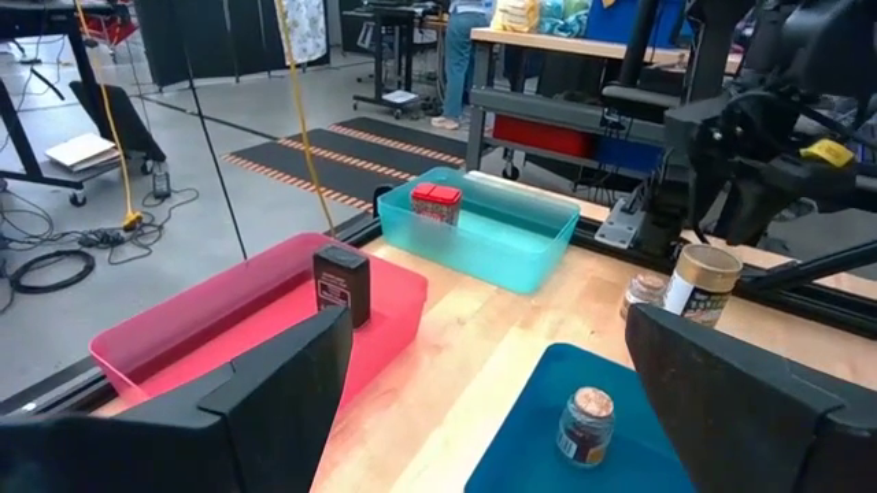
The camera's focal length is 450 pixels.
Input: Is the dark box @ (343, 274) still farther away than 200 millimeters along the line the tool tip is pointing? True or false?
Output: true
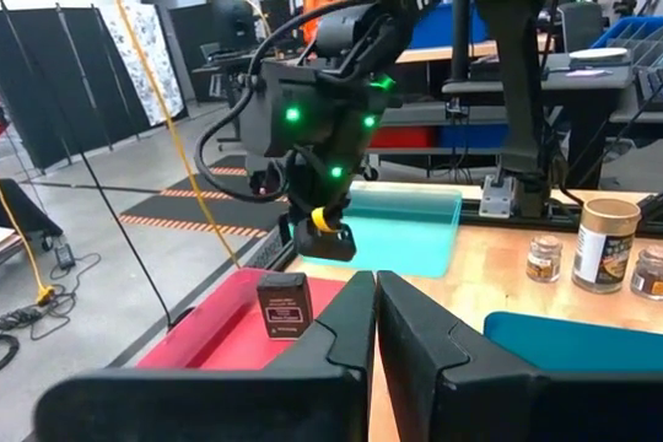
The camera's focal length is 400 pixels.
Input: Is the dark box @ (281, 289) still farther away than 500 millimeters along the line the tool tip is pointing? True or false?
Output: false
